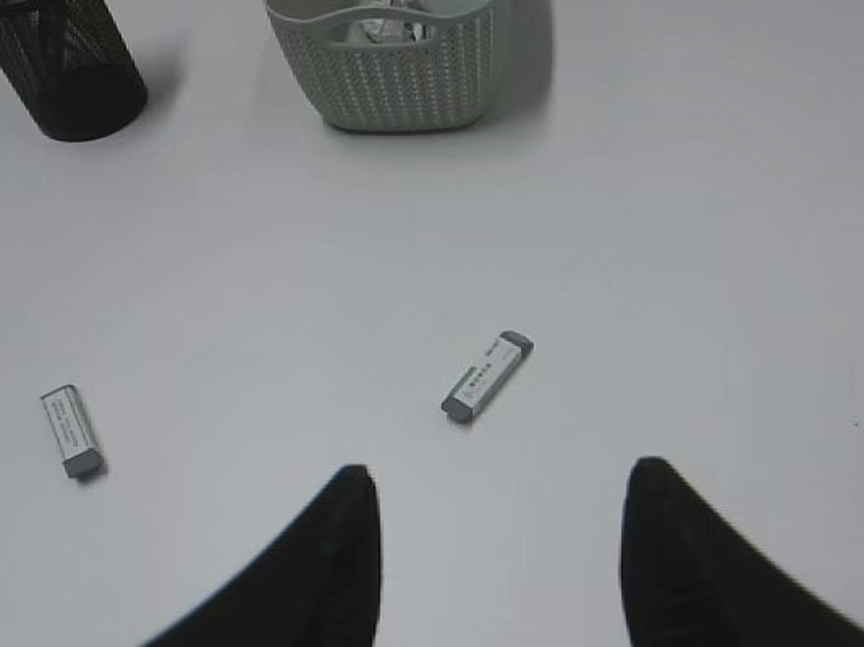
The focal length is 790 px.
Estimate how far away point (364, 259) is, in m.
0.471
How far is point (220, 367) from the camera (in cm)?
42.9
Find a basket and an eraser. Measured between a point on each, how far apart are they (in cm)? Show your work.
Basket: pixel (431, 84), depth: about 49.3 cm
Eraser: pixel (484, 379), depth: about 40.6 cm
Difference across the image: about 18.4 cm
Depth difference = 49.3 - 40.6 = 8.7 cm
Distance = sqrt(difference across the image^2 + depth difference^2) = sqrt(18.4^2 + 8.7^2) = 20.4 cm
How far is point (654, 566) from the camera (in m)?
0.101
